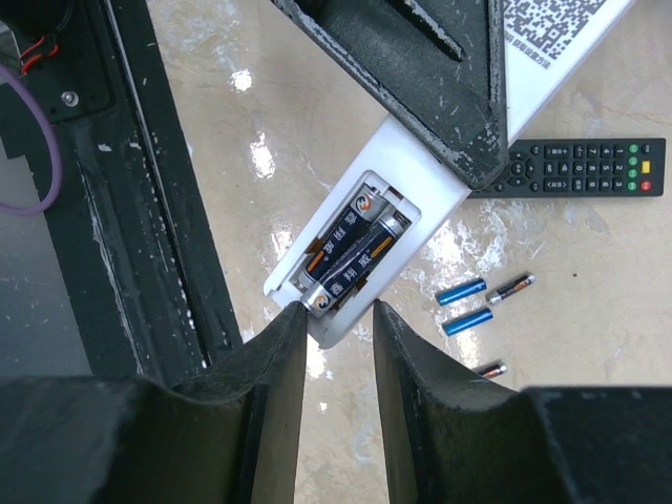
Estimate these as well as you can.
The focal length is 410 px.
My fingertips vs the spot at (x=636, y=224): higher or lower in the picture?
In the picture, the fingertips appear lower than the spot at (x=636, y=224).
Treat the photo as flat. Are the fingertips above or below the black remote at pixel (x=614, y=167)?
The fingertips appear below the black remote at pixel (x=614, y=167) in the photo.
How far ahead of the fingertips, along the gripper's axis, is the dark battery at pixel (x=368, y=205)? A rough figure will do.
Approximately 2 centimeters.
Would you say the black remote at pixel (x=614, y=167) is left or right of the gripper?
Confirmed: right.
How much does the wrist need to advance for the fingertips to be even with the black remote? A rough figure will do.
Approx. 18 centimeters.
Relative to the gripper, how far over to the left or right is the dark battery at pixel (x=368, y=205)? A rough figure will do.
1 centimeter right, more or less.
